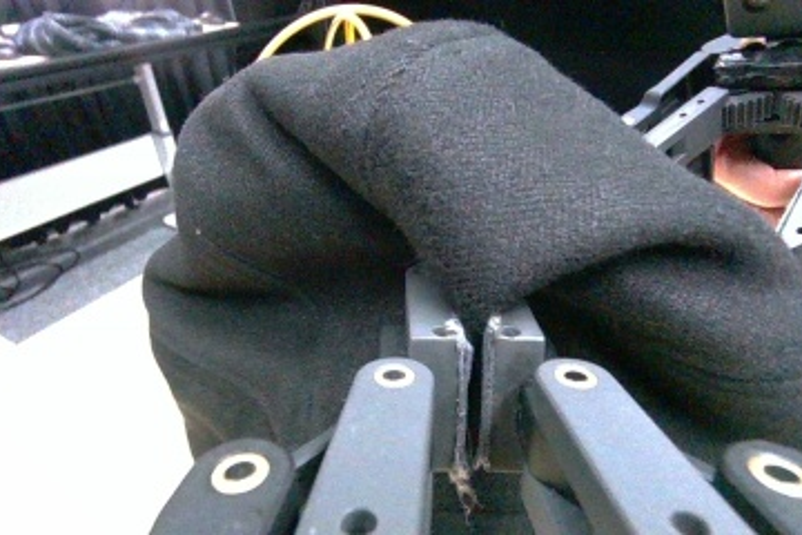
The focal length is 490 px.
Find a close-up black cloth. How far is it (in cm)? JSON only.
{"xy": [384, 154], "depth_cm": 8.9}
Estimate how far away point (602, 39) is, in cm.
119.0
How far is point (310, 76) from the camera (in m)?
0.10
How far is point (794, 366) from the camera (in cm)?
8.0
